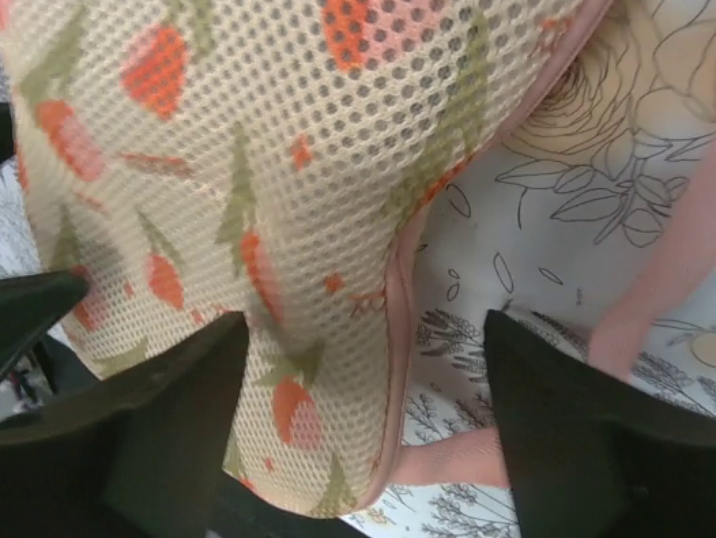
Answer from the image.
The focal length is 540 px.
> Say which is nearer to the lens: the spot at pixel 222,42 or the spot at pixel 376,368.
It's the spot at pixel 222,42.
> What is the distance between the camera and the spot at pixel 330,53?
That's 9.4 cm.
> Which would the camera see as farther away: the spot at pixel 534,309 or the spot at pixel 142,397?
Looks like the spot at pixel 534,309.
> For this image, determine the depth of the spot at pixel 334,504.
Roughly 16.3 cm from the viewpoint.
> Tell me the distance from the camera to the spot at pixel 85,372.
The depth is 40.9 cm.
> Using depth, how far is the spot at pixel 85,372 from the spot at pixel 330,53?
~39.3 cm
